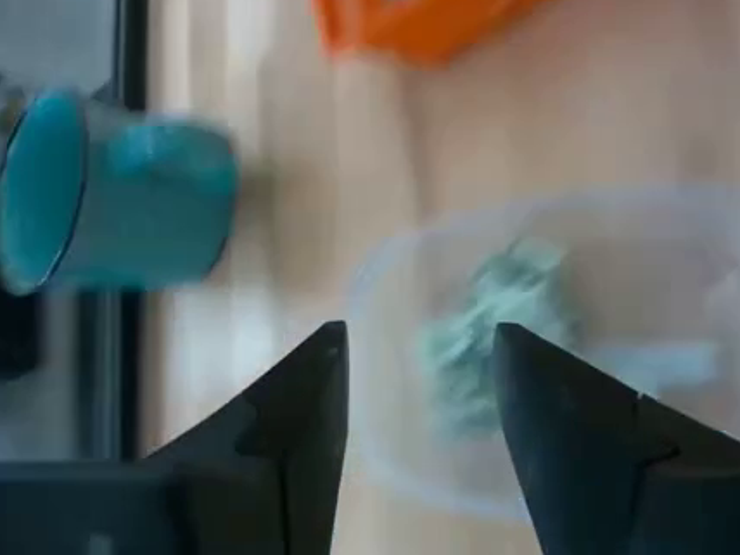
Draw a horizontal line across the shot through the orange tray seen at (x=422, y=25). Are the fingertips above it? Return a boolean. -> False
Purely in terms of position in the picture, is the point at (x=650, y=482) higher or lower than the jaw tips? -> Lower
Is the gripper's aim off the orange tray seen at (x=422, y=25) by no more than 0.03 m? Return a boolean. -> False
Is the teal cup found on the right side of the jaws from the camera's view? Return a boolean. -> False
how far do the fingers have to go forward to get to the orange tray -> 0.144 m
